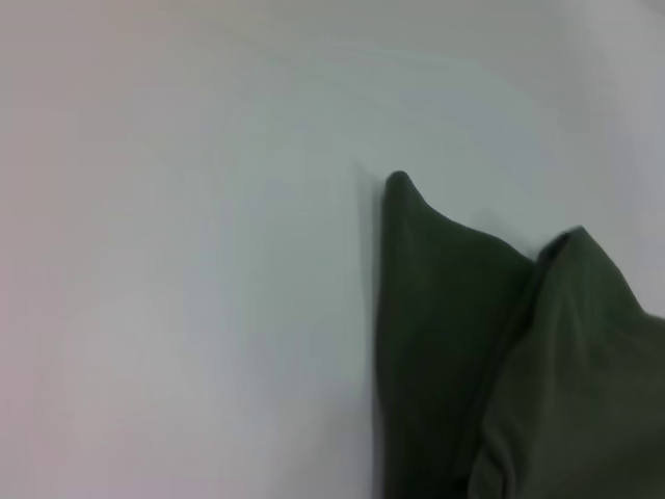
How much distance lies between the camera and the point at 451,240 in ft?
1.06

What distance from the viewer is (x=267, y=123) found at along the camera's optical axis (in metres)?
0.30

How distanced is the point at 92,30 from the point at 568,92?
42.7 centimetres

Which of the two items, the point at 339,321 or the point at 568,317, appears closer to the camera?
the point at 339,321

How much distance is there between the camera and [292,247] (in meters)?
0.26

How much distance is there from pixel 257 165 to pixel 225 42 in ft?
0.27

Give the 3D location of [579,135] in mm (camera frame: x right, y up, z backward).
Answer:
(204, 95, -513)

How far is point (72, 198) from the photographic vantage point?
22.0 centimetres

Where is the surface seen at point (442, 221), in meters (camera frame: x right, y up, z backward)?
(0.061, 0.017, -0.329)

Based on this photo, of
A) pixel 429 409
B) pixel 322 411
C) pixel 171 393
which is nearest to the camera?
pixel 171 393

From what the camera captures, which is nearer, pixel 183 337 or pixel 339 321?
pixel 183 337

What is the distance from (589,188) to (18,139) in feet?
1.26

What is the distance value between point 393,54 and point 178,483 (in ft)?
1.04

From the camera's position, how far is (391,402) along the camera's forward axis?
0.24 metres

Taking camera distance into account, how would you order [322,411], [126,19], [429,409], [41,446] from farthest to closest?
[126,19]
[429,409]
[322,411]
[41,446]

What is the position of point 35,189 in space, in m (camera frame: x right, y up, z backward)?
(-0.097, 0.022, -0.214)

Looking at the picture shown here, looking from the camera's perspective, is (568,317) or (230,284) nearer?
(230,284)

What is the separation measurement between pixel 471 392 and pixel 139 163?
0.17m

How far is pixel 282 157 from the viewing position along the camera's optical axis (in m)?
0.29

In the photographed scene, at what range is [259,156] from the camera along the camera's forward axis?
286 mm

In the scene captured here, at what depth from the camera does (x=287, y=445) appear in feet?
0.69

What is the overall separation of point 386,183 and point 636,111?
425 millimetres

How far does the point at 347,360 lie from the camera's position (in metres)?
0.24
